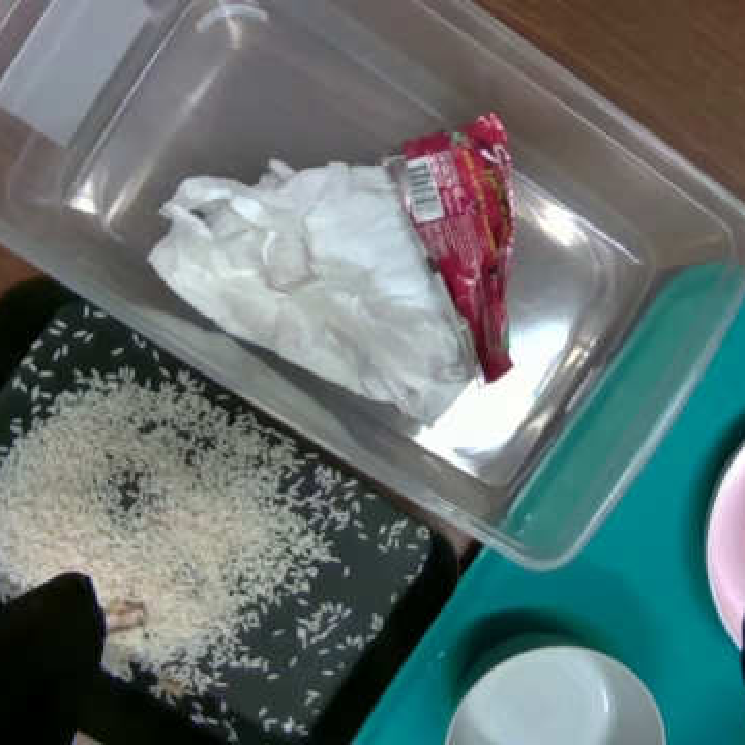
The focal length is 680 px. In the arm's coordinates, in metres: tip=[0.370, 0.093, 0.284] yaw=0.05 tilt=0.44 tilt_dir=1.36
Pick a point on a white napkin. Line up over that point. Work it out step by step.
White napkin: at (288, 255)
Going straight down, the gripper lands at: (366, 417)
Offset right in the picture ≈ -0.040 m
Offset up in the picture ≈ 0.085 m
Picture right, in the arm's axes = (cos(yaw), sin(yaw)) = (cos(0.05), sin(0.05)) = (0.999, 0.050)
Picture up, in the arm's axes = (-sin(yaw), cos(yaw)) = (-0.050, 0.999)
Move = offset right * picture right + offset up * picture up = -0.040 * (0.999, 0.050) + 0.085 * (-0.050, 0.999) = (-0.044, 0.083) m
Goal = tip + move = (0.370, 0.093) + (-0.044, 0.083) = (0.326, 0.176) m
Length of the move = sqrt((-0.044)^2 + 0.083^2) = 0.094 m
Lined up before moving (within 0.02 m)? 0.094 >= 0.02, so no
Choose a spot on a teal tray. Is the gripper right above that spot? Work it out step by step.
Teal tray: at (623, 601)
Going straight down, the gripper lands at: (366, 417)
Offset right in the picture ≈ 0.154 m
Offset up in the picture ≈ -0.112 m
Picture right, in the arm's axes = (cos(yaw), sin(yaw)) = (cos(0.05), sin(0.05)) = (0.999, 0.050)
Picture up, in the arm's axes = (-sin(yaw), cos(yaw)) = (-0.050, 0.999)
Move = offset right * picture right + offset up * picture up = 0.154 * (0.999, 0.050) + (-0.112) * (-0.050, 0.999) = (0.159, -0.104) m
Goal = tip + move = (0.370, 0.093) + (0.159, -0.104) = (0.529, -0.011) m
Length of the move = sqrt(0.159^2 + (-0.104)^2) = 0.190 m
Lined up (within 0.02 m)? 0.190 >= 0.02, so no
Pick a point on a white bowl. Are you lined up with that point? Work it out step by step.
White bowl: at (559, 696)
Going straight down, the gripper lands at: (366, 417)
Offset right in the picture ≈ 0.114 m
Offset up in the picture ≈ -0.167 m
Picture right, in the arm's axes = (cos(yaw), sin(yaw)) = (cos(0.05), sin(0.05)) = (0.999, 0.050)
Picture up, in the arm's axes = (-sin(yaw), cos(yaw)) = (-0.050, 0.999)
Move = offset right * picture right + offset up * picture up = 0.114 * (0.999, 0.050) + (-0.167) * (-0.050, 0.999) = (0.122, -0.161) m
Goal = tip + move = (0.370, 0.093) + (0.122, -0.161) = (0.492, -0.068) m
Length of the move = sqrt(0.122^2 + (-0.161)^2) = 0.202 m
Lined up (within 0.02 m)? 0.202 >= 0.02, so no
